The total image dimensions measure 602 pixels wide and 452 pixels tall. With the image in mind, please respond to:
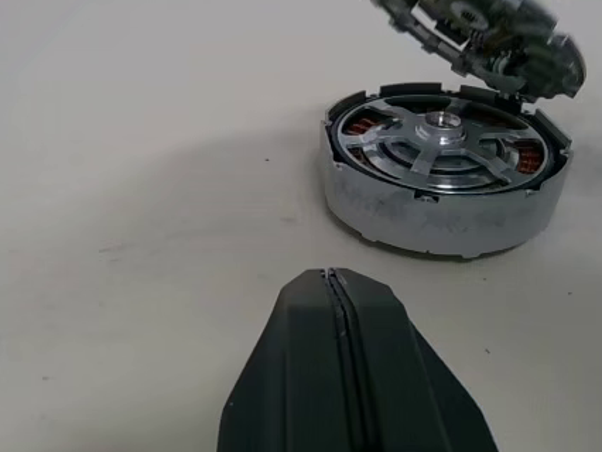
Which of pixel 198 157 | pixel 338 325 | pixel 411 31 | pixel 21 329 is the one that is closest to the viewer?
pixel 338 325

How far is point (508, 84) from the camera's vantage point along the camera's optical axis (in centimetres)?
20.6

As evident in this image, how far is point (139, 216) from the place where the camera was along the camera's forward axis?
21.5cm

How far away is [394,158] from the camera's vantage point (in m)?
0.21

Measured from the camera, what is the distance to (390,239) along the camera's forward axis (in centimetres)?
19.6

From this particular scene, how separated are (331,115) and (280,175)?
34 millimetres

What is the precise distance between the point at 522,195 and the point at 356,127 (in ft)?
0.23

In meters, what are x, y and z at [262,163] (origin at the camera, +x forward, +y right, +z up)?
(0.247, -0.017, 0.028)

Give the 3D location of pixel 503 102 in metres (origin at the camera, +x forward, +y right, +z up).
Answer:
(0.228, 0.082, 0.050)

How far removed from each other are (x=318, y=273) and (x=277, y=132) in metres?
0.18

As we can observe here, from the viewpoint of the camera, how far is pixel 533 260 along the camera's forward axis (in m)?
0.20

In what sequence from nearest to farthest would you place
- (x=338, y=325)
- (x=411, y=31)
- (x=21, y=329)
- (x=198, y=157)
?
1. (x=338, y=325)
2. (x=21, y=329)
3. (x=411, y=31)
4. (x=198, y=157)

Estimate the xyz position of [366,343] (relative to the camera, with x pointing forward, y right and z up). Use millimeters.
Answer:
(70, 8, -15)

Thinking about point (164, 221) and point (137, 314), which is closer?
point (137, 314)

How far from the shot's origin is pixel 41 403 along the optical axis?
147 millimetres

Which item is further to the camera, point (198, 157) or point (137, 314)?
point (198, 157)

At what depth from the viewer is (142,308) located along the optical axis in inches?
6.92

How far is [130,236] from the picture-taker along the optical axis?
205mm

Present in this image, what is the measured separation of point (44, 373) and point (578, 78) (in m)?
0.20

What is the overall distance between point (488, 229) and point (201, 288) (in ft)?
0.33

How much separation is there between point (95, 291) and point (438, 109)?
15.4 centimetres

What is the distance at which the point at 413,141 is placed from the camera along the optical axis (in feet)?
0.69

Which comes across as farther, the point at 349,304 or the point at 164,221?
the point at 164,221
